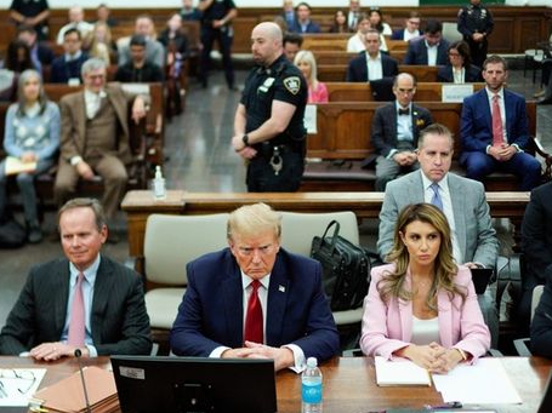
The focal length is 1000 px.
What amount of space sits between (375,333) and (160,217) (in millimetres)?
1707

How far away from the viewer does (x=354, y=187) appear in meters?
7.70

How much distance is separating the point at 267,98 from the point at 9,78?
14.4ft

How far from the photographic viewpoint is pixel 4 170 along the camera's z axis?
7.94 m

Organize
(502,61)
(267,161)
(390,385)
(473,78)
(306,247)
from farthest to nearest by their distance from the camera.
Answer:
(473,78) → (502,61) → (267,161) → (306,247) → (390,385)

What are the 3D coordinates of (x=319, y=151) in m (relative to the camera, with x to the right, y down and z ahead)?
(0.36, -0.45, 8.19)

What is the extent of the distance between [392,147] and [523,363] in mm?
4279

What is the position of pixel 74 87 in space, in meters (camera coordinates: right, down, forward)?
(-1.84, -1.08, 9.15)

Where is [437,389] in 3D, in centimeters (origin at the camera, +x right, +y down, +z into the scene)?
(55, 62, 336)

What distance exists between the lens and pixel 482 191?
5.08 metres

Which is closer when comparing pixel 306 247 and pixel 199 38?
pixel 306 247

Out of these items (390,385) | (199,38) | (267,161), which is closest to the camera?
(390,385)

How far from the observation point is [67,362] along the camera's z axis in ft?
12.1

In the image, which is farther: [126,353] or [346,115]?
[346,115]

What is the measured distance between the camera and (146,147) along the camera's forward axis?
8.62 m

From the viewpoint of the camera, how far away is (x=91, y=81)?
8066 mm

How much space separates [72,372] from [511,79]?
14.6m

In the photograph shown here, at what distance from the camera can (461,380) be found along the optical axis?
3.44m

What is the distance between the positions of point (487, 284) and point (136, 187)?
13.8 feet

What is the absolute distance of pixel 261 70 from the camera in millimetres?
5999

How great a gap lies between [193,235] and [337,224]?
750 millimetres

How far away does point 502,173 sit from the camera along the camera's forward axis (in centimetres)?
754

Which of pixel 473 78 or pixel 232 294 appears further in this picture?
pixel 473 78
